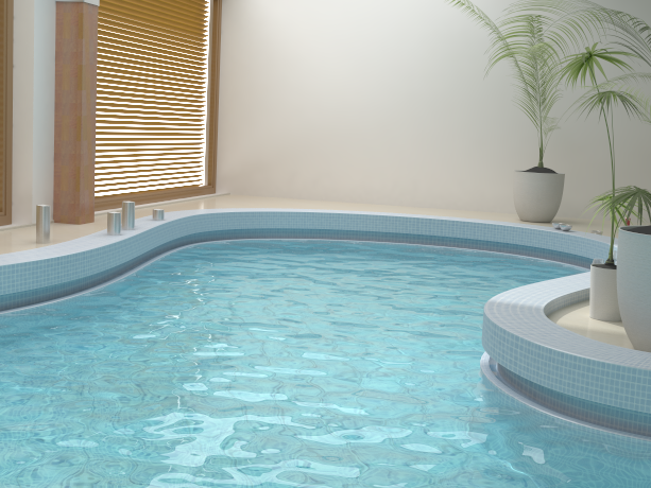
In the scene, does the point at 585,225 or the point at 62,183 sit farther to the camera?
the point at 585,225

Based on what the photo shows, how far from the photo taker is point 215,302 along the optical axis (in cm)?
712

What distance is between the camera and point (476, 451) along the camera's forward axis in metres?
4.07

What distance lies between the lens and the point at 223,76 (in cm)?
1417

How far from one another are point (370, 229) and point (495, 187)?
2794mm

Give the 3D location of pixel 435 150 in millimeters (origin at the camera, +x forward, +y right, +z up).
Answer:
(13457, 1583, 1347)

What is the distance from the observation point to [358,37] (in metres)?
13.6

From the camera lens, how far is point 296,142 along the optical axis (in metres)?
14.0

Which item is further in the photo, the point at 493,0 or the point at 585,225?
the point at 493,0

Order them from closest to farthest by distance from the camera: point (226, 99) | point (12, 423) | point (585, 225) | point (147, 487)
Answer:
point (147, 487) < point (12, 423) < point (585, 225) < point (226, 99)

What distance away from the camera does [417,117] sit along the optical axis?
13.5 meters

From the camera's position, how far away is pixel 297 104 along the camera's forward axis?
1392 cm

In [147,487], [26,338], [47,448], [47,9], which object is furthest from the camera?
[47,9]

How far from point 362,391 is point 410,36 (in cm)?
932

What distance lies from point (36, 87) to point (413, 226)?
4.57m

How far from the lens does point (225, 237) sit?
10908 mm

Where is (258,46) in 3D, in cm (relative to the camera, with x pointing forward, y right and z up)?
(1398, -99, 294)

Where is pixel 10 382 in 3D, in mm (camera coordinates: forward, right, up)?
(4796, -1594, -700)

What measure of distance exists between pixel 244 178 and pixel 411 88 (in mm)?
2865

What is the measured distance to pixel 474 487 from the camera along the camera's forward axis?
3654 mm

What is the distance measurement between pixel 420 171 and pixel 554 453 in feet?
31.8

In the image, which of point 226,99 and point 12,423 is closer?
point 12,423

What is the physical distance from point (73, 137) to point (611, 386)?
6571 millimetres
